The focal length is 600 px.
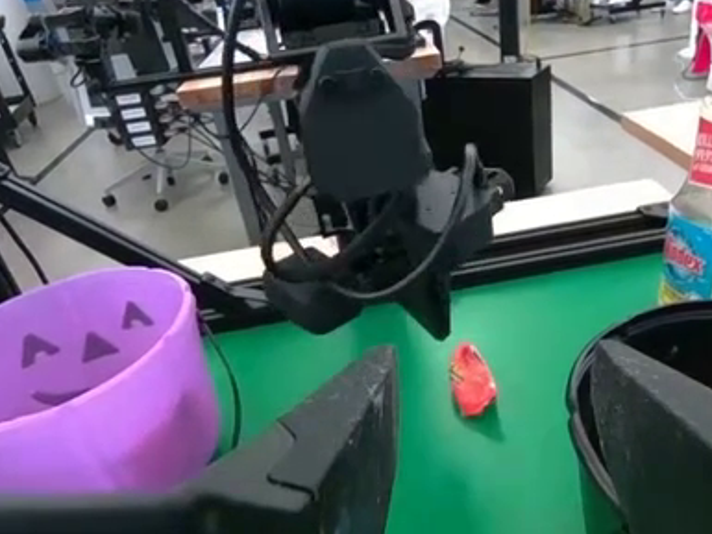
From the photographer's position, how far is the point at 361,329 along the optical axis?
23.64 inches

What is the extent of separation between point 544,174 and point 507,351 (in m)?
2.401

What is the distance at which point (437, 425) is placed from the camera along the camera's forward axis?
0.468 m

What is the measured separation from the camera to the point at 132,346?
0.523 metres

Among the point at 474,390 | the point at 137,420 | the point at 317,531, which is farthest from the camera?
the point at 474,390

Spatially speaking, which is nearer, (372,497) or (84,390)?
(372,497)

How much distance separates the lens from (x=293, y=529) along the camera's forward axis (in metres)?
0.055

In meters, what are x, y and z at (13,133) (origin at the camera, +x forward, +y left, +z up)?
(4.270, 2.227, 0.875)

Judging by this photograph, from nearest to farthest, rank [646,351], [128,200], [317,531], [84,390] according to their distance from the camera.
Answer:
[317,531]
[646,351]
[84,390]
[128,200]

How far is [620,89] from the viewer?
11.709 feet

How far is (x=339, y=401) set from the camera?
3.20 inches

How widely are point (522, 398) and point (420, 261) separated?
182mm

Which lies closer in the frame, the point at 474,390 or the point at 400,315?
the point at 474,390

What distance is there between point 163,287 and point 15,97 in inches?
183.00

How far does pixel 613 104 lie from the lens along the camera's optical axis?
11.000ft

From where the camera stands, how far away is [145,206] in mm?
3206

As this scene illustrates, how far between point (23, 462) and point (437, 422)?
0.901 ft

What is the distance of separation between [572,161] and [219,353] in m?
2.680

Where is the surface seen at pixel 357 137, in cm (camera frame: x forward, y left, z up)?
(29.3, -0.2, 6.2)

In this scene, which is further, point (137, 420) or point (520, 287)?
point (520, 287)

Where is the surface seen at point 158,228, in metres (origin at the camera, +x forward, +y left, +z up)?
(2.929, 0.903, 0.179)

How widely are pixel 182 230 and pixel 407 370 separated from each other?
2481mm

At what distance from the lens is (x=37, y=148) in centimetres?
429.3
